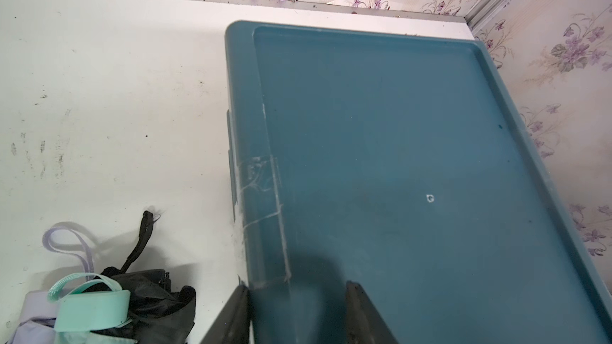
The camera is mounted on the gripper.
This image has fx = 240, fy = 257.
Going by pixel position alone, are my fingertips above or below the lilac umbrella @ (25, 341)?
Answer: above
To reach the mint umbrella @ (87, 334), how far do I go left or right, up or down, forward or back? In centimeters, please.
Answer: 16.9 left, 11.1 down, 4.7 forward
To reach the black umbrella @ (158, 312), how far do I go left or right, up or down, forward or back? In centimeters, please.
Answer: 13.0 left, 12.3 down, 7.2 forward
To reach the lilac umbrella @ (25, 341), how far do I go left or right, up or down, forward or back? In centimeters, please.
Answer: 23.7 left, 13.2 down, 5.4 forward
